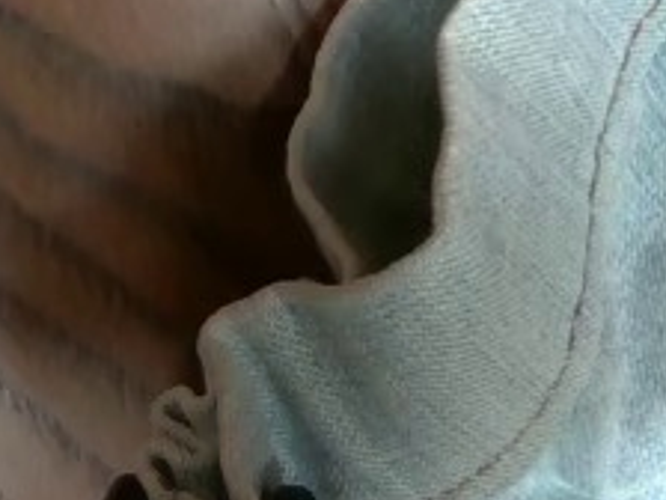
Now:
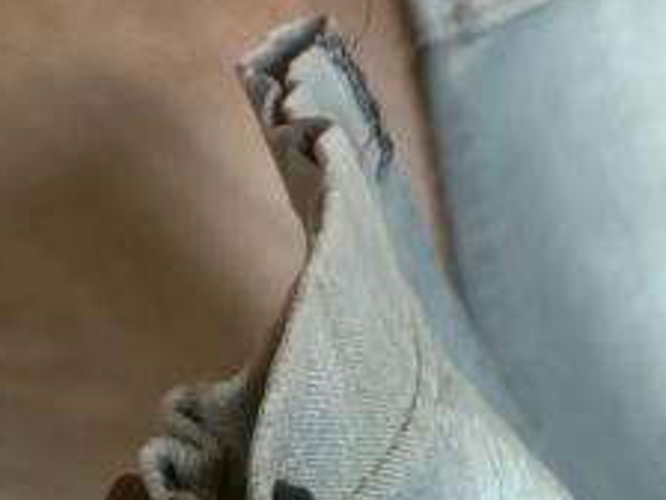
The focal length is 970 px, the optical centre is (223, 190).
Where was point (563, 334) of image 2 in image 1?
out of view
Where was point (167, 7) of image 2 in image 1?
out of view
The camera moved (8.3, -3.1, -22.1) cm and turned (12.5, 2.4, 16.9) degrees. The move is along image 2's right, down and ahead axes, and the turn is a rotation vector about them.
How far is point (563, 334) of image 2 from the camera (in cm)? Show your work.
In image 1: out of view, so can't triangulate
Depth ≈ 37.7 cm
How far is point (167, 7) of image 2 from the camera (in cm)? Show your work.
In image 1: out of view, so can't triangulate
Depth ≈ 35.3 cm
